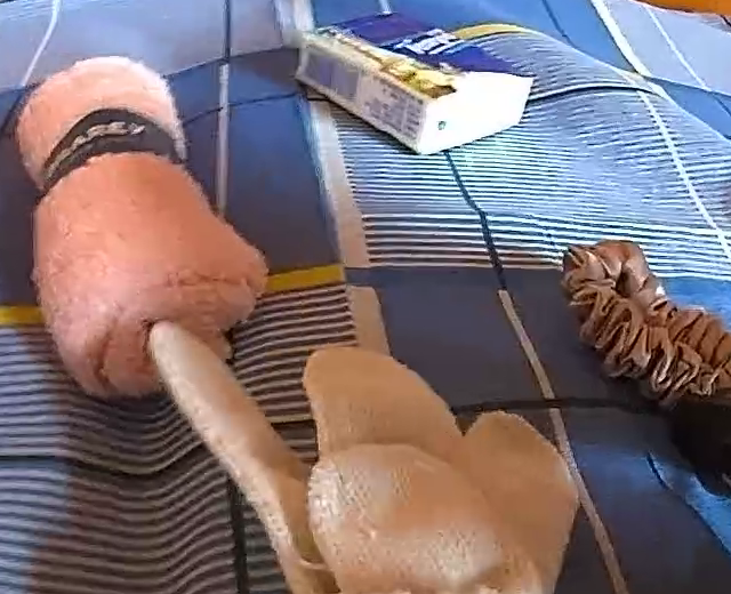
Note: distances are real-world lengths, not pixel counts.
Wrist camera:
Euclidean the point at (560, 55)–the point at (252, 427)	9.3in
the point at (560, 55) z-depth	11.3in
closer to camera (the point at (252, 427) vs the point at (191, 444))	the point at (252, 427)
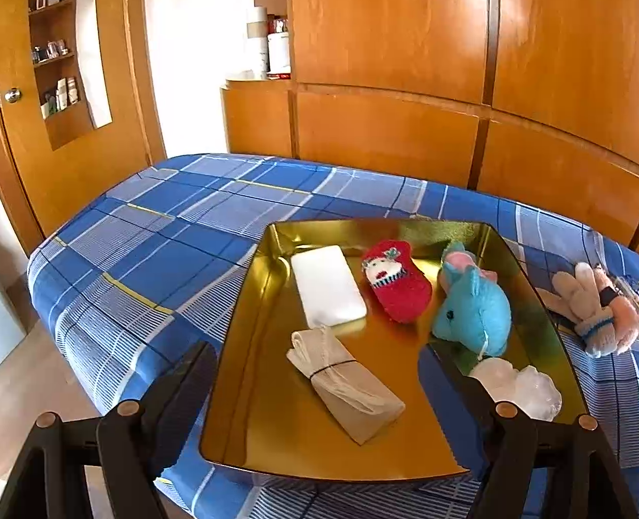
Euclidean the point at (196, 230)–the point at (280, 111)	13.7in
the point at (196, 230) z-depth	17.3in
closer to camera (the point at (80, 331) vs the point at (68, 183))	the point at (80, 331)
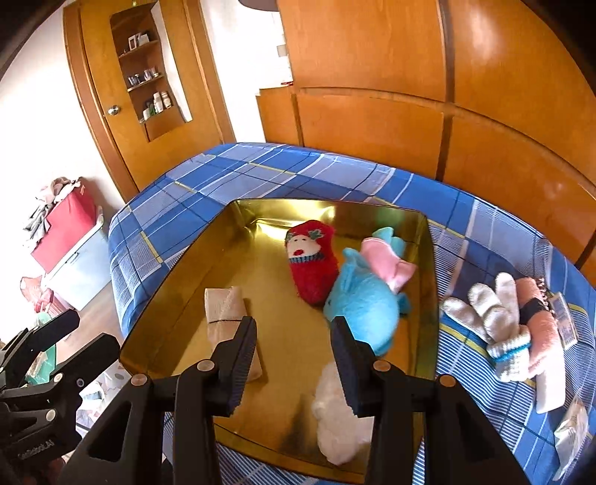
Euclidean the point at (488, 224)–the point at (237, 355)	15.6in
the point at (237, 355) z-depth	3.3in
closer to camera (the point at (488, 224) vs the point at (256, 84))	the point at (488, 224)
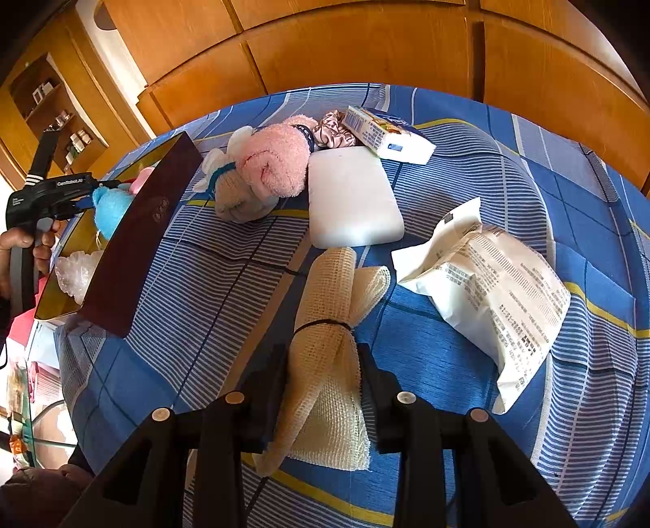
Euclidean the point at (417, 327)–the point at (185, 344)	5.7in
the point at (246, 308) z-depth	5.9in
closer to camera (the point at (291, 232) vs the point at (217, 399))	the point at (217, 399)
